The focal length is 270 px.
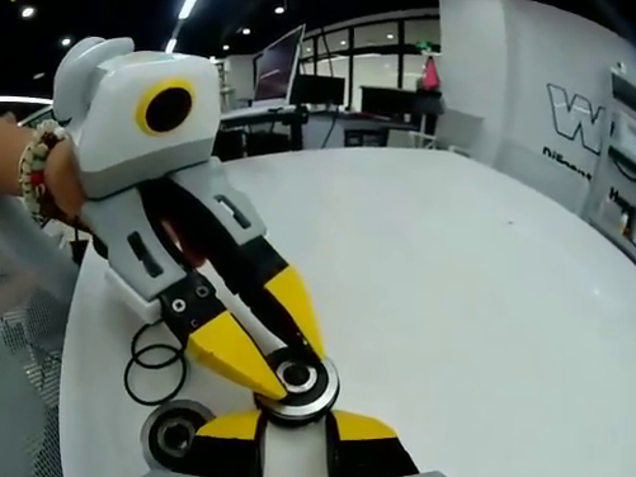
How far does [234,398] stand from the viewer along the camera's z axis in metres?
0.119

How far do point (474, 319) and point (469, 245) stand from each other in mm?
131

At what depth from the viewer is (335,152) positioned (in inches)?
25.94

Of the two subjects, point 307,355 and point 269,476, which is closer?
point 269,476

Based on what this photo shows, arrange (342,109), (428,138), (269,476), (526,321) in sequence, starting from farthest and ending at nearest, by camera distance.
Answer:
(342,109) > (428,138) > (526,321) > (269,476)

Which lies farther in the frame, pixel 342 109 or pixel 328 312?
pixel 342 109

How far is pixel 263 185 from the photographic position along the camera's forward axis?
16.18 inches

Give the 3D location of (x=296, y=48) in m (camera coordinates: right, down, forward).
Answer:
(-0.041, -0.480, 0.548)

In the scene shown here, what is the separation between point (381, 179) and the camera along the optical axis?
480 mm

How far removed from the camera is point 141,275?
9.4cm

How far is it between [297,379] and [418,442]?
7.3cm

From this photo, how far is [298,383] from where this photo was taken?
0.369ft

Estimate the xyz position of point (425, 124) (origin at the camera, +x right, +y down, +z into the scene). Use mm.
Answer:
(1002, -1081, 2203)

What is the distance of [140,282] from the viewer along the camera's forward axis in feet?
0.303

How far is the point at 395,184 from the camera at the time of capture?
46.1cm

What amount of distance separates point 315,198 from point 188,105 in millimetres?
273

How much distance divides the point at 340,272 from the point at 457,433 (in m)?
0.154
